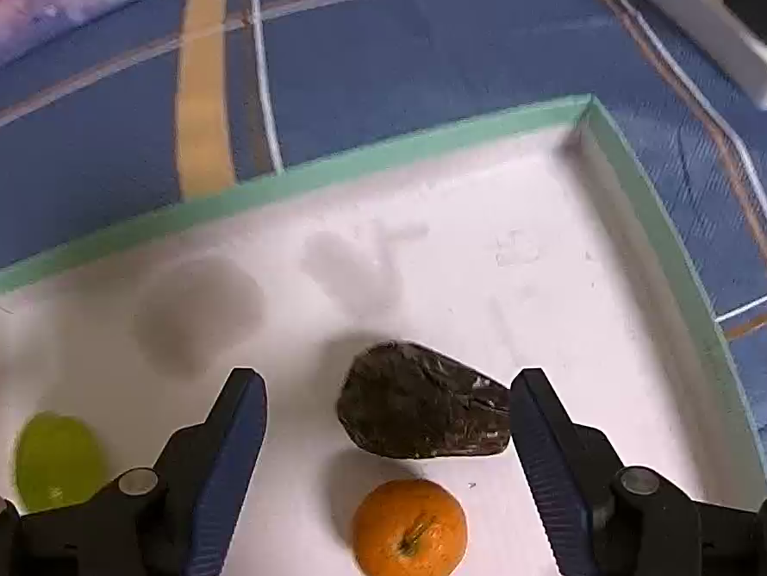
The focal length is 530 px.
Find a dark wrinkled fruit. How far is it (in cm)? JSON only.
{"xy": [408, 400], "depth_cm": 14.7}
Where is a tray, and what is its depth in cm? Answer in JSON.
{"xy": [508, 241], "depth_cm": 19.6}
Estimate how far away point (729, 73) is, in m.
0.220
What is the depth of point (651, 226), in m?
0.171
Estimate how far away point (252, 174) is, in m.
0.219
